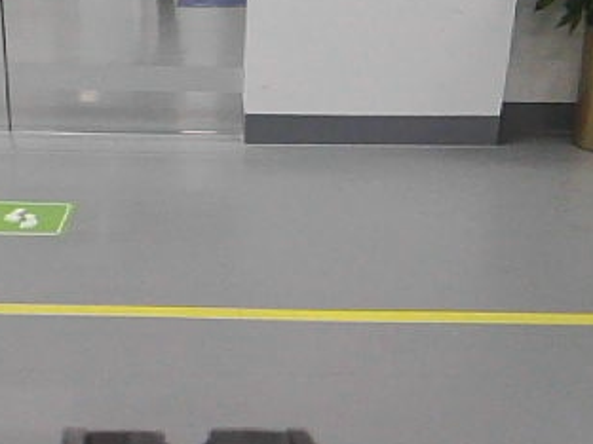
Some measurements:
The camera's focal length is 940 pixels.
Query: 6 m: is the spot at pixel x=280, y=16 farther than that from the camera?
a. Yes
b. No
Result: b. No
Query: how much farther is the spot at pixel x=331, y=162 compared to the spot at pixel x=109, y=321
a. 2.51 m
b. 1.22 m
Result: b. 1.22 m
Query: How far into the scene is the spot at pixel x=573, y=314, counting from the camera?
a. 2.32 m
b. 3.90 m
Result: a. 2.32 m
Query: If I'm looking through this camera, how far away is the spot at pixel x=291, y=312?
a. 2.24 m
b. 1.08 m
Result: a. 2.24 m
